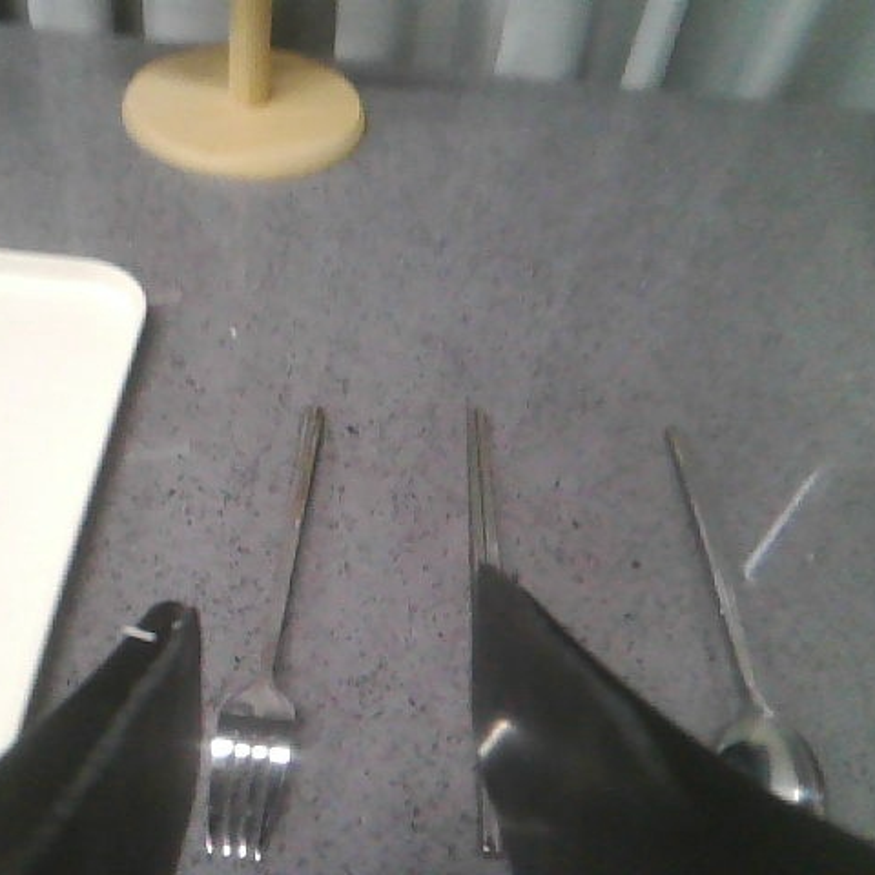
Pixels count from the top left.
Is the fork near 250,748 beyond where the jaws end up after a 5.6 centimeters advance along their pointing direction? Write 1 for yes and 0 for no. 1
State the gripper-frame displacement from the fingertips to the spoon near 764,748. I need it in centimetres. 14.2 centimeters right / 13.7 centimeters down / 14.5 centimeters forward
Does the fork near 250,748 appear on the right-hand side relative to the gripper? Write 1 for yes and 0 for no. 0
